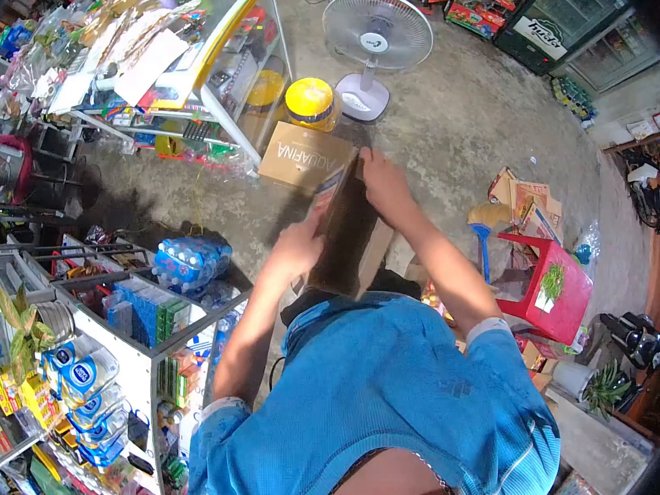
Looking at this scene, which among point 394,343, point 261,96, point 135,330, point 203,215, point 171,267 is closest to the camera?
point 394,343

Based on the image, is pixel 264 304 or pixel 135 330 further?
pixel 135 330

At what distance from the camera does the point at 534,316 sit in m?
0.957

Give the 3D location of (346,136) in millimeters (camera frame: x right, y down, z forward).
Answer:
(101, -658, 1435)

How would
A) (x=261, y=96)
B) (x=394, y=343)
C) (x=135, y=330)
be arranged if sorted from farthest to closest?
1. (x=261, y=96)
2. (x=135, y=330)
3. (x=394, y=343)

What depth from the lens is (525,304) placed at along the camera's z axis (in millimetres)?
1005

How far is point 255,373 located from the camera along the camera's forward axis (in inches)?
14.05

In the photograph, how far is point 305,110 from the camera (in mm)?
1050

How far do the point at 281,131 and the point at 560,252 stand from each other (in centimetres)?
153.5

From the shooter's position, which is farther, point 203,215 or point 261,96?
point 203,215

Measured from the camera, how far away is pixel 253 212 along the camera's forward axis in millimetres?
1394

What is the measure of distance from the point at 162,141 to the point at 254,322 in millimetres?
1347

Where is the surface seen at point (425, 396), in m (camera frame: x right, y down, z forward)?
(0.090, 0.138, 0.201)

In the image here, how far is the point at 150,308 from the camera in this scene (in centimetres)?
73.7

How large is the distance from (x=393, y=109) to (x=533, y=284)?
1255 mm

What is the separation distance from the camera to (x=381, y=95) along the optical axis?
1307 mm

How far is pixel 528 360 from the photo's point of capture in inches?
46.14

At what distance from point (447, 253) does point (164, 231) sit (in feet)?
5.079

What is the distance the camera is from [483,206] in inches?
54.42

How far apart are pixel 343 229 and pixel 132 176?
1.592 m

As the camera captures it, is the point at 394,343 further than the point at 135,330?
No

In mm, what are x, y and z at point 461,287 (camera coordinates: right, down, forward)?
(198, 59, 351)

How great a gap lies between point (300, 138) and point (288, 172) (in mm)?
173
